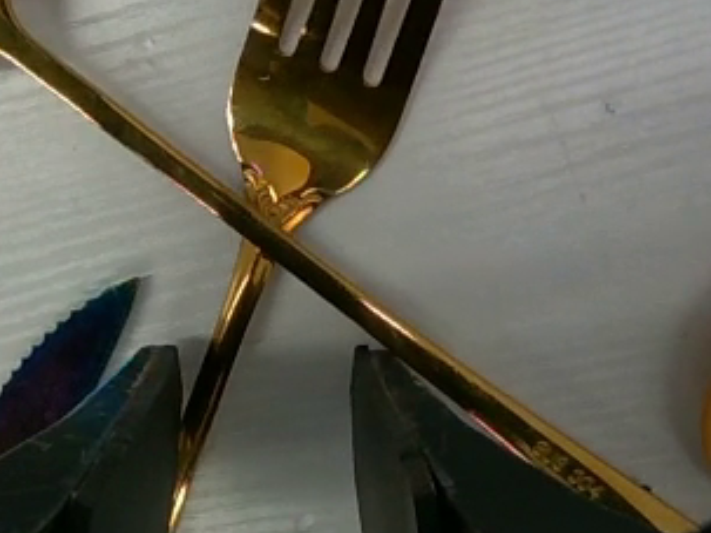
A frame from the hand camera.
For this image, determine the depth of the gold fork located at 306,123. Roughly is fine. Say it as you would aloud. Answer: Six inches
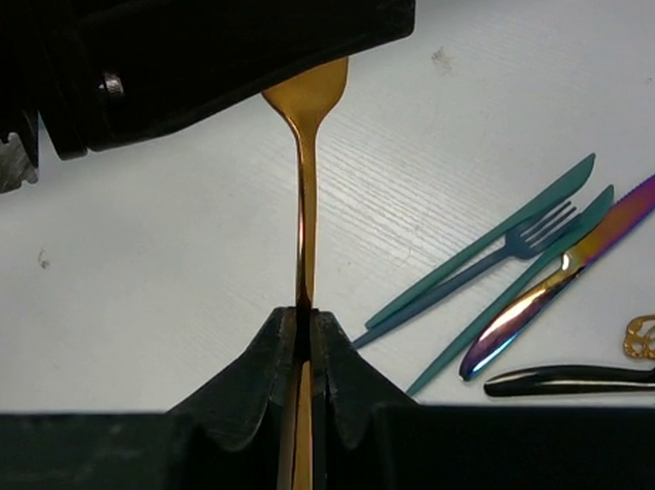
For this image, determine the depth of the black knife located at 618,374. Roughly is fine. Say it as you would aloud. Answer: Thirteen inches
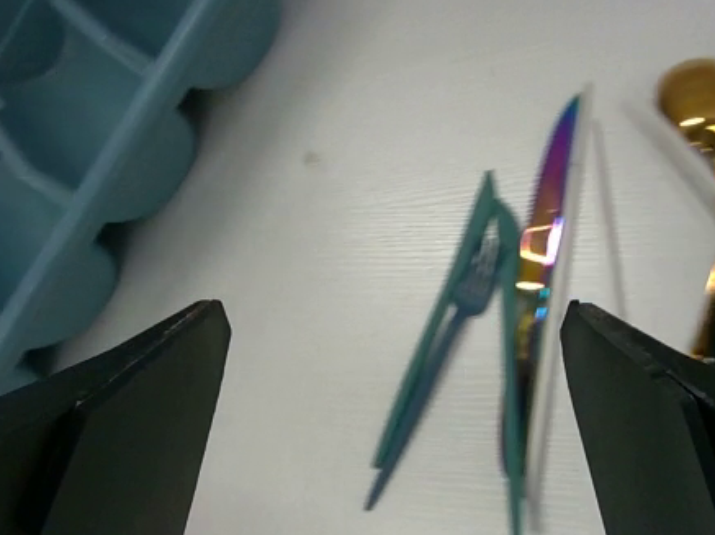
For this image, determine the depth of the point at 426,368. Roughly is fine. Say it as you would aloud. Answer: Fifteen inches
